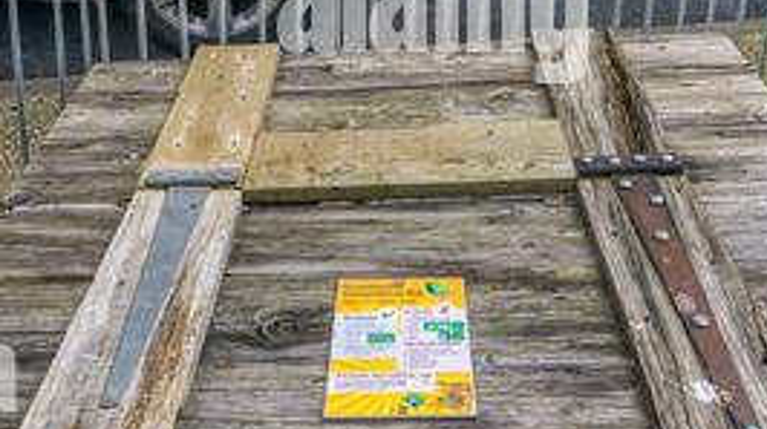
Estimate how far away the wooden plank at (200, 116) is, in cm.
243.2
